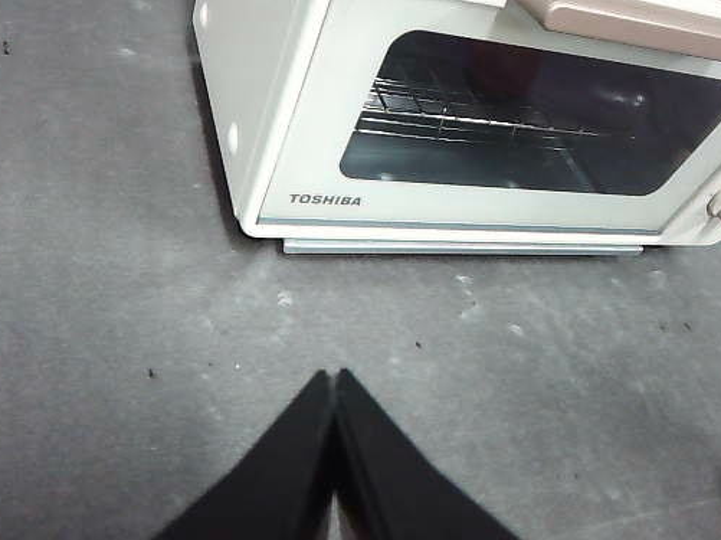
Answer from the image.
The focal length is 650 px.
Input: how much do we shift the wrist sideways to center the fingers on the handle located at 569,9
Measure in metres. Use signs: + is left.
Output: -0.090
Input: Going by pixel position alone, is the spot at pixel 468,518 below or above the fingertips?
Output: below
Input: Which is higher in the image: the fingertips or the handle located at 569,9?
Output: the handle located at 569,9
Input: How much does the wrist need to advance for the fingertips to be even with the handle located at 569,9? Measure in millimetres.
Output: 163
